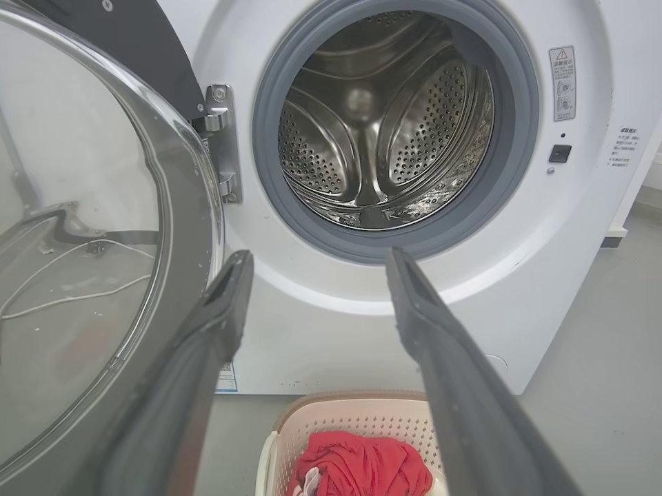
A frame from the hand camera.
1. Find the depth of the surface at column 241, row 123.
39.5 centimeters.
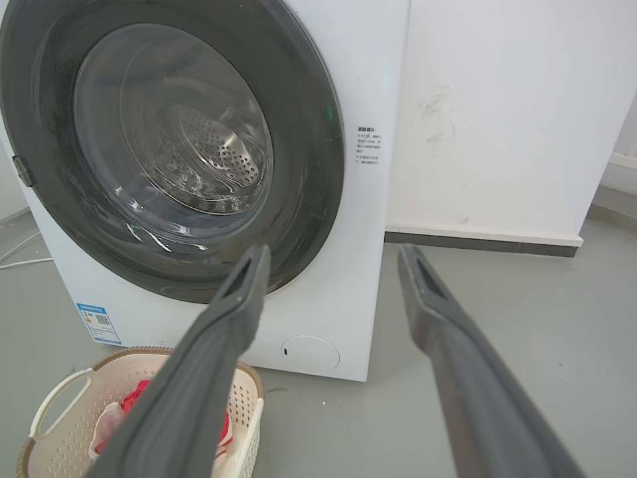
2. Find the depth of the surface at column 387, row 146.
41.1 centimeters.
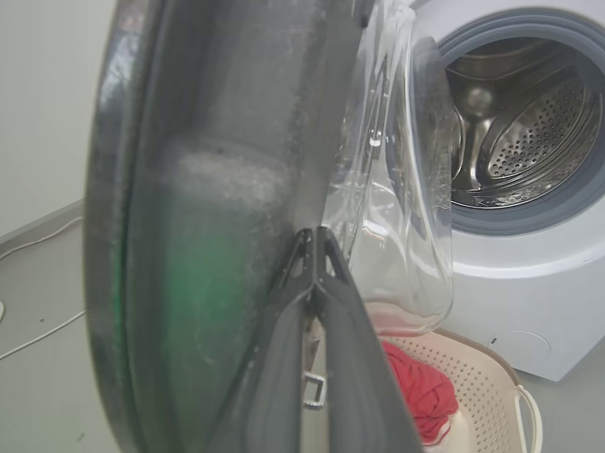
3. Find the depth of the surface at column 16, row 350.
64.1 centimeters.
